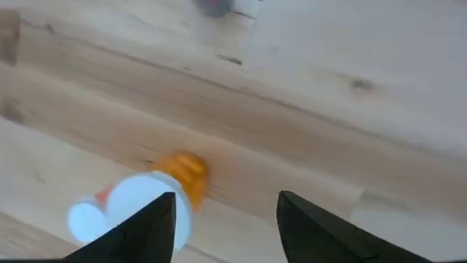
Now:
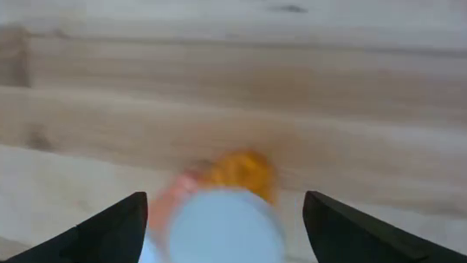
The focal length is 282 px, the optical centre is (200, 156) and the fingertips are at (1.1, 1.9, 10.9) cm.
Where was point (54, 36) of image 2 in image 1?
[45, 29]
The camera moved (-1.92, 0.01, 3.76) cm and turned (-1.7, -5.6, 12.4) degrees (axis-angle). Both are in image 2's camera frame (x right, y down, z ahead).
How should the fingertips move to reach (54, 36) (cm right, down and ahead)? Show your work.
Same point in image 1: (45, 29)
Lens distortion: small
With the camera's turn undone = (45, 29) rotated by (1.7, 5.6, -12.4) degrees = (54, 58)
Parallax in y = 58 - 36 = 22 px
Pixels from centre = 58 - 156 = -98 px
Depth = (focal length · move down - pixels from centre · move ahead) / parallax = (282 · 0.01 - (-98) · 3.76) / 22 = (2.82 - (-368.48)) / 22 = 371.3 / 22 = 16.9 cm
Right of the camera ≈ -8.9 cm
Down from the camera ≈ -7.3 cm
Offset = (right, down, depth) - fingertips = (-8.9, -7.3, 16.9) - (1.1, 1.9, 10.9) = (-10.0, -9.2, 6.0) cm
If I closed now, would that point be between the fingertips? no
